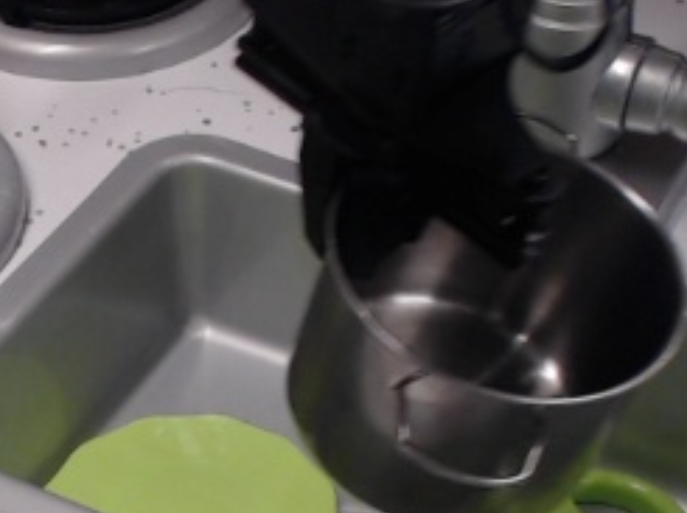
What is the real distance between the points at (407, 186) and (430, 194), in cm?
1.0
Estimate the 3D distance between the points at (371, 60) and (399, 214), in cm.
4.4
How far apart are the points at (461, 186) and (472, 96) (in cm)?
2.3
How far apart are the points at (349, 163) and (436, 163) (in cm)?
3.2
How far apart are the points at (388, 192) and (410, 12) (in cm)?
6.3
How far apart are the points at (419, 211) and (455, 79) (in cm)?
3.7
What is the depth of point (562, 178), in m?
0.413
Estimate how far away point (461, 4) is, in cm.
38.4
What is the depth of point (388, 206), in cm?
44.2
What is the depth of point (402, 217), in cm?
44.1
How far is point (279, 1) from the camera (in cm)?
44.3
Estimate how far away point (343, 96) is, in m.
0.442
